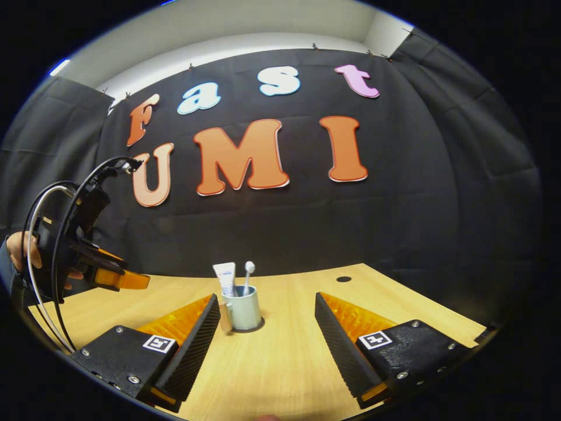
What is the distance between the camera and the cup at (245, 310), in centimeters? 33.6 cm
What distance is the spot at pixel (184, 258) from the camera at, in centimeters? 72.0 cm
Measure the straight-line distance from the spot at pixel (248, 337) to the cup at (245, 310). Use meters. 0.067 m
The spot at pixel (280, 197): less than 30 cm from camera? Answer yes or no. no
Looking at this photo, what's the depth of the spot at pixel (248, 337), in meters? 0.295 m
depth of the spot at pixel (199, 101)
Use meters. 0.686 m
